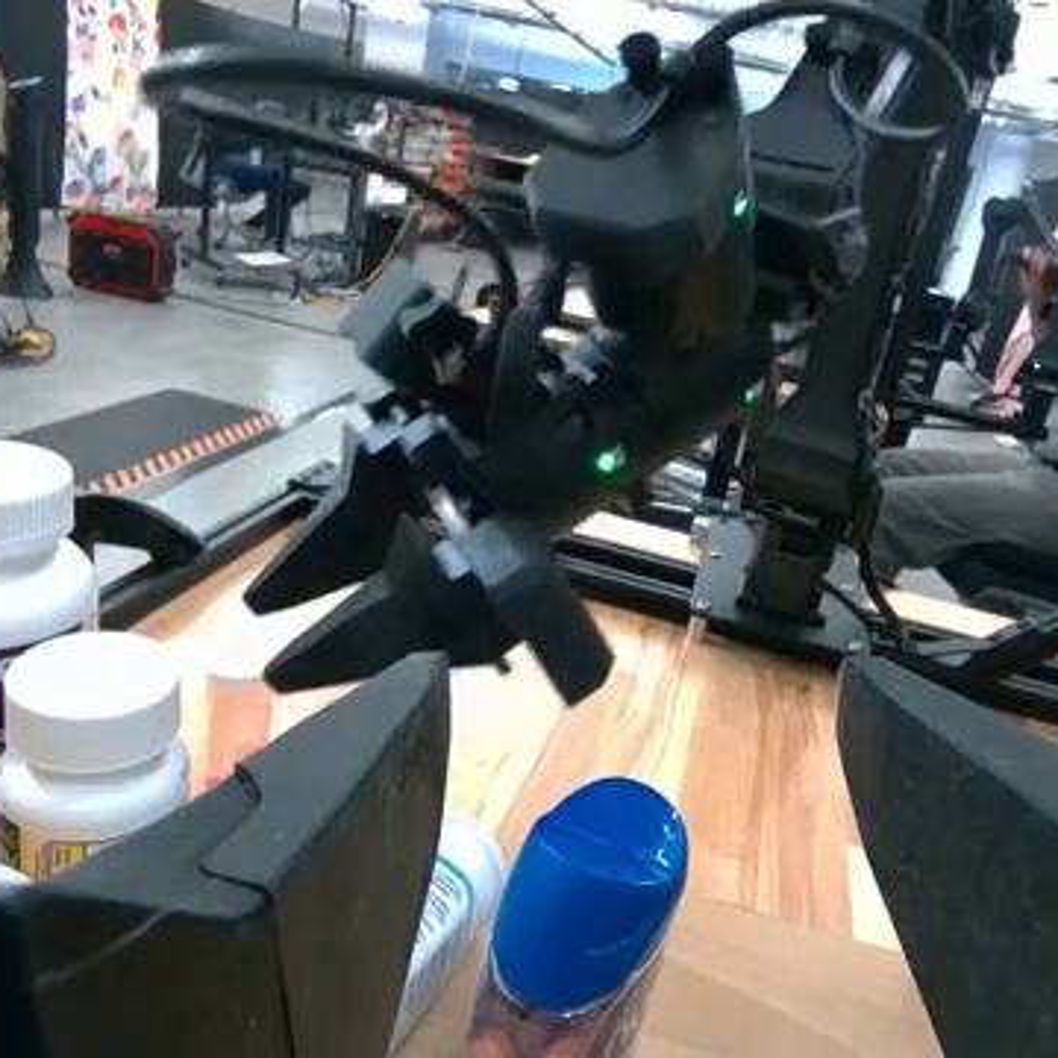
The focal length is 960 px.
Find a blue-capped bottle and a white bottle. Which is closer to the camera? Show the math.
Blue-capped bottle: at (601, 877), depth ≈ 22.1 cm
White bottle: at (95, 765), depth ≈ 24.3 cm
Compare the depths: 22.1 < 24.3
Answer: blue-capped bottle
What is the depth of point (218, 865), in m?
0.06
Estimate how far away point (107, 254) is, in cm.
453.6
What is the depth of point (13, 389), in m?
3.19
